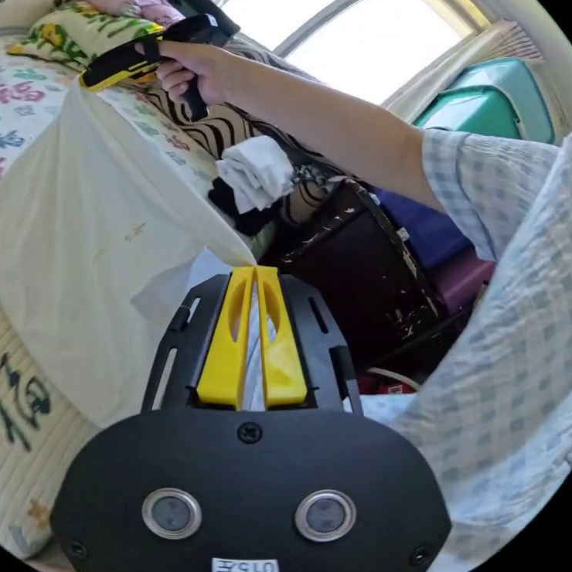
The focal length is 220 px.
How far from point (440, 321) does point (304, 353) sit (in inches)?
24.15

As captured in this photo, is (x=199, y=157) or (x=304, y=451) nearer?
(x=304, y=451)

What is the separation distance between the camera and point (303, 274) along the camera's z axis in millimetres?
584

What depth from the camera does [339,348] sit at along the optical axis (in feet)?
0.264

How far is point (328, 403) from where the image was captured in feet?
0.207

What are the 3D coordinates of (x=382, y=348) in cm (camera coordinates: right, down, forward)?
(28.8, 18.7, 60.7)

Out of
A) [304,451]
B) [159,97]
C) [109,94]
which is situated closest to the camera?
[304,451]

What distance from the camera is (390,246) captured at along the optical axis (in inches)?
19.57

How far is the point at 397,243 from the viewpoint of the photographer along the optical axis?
0.482m

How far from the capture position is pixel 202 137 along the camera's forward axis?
0.608m

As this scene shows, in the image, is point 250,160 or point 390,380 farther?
point 390,380

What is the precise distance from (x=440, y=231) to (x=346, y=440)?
0.606 metres

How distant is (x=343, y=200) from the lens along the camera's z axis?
0.539 meters

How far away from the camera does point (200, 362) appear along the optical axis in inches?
2.73

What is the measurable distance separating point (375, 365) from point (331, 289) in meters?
0.259

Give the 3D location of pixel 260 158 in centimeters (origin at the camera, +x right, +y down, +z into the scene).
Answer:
(-4.9, -27.8, 42.2)

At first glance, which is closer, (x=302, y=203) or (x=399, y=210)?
(x=399, y=210)

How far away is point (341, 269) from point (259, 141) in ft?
1.289

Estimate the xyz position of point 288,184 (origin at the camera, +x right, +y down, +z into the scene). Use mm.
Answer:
(11, -245, 490)

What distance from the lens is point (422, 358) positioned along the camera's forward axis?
0.569 m

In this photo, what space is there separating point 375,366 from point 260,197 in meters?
0.549

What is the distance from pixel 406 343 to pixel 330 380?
1.999 ft

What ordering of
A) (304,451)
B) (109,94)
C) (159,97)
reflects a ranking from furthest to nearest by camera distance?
(159,97) → (109,94) → (304,451)
